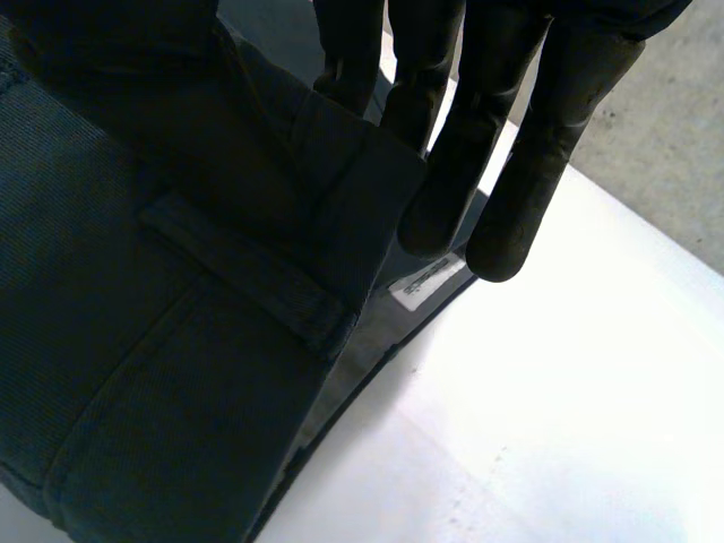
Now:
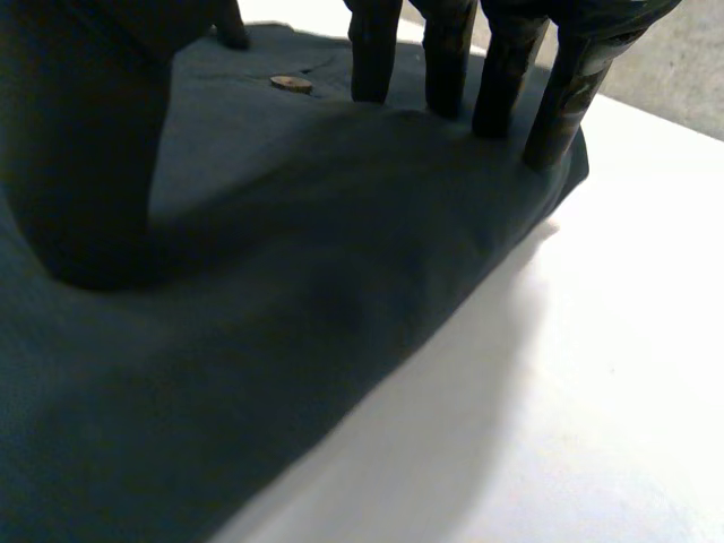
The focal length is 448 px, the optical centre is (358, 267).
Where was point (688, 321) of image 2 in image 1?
[491, 321]
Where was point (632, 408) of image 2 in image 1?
[428, 394]
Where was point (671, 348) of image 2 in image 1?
[472, 344]
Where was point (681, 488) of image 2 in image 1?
[446, 455]
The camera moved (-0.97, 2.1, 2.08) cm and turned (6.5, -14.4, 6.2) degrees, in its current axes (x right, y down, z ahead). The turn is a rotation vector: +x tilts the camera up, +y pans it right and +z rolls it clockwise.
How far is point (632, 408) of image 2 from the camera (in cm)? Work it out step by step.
Match in image 1: (428, 394)
Lens distortion: small
Without the rotation = (428, 394) rotated by (-6.5, 14.4, -6.2) degrees = (575, 448)
Disparity in x = 575 - 632 = -57 px
Pixels from centre = 575 - 358 = 217 px
Depth = (focal length * move right - pixels from centre * move ahead) / disparity = (448 * (-0.97) - 217 * 2.08) / (-57) = (-434.56 - 451.36) / (-57) = -885.92 / (-57) = 15.5 cm
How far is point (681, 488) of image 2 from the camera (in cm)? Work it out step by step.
Match in image 1: (446, 455)
Lens distortion: small
Without the rotation = (446, 455) rotated by (-6.5, 14.4, -6.2) degrees = (608, 521)
Disparity in x = 608 - 681 = -73 px
Pixels from centre = 608 - 358 = 250 px
Depth = (focal length * move right - pixels from centre * move ahead) / disparity = (448 * (-0.97) - 250 * 2.08) / (-73) = (-434.56 - 520) / (-73) = -954.56 / (-73) = 13.1 cm
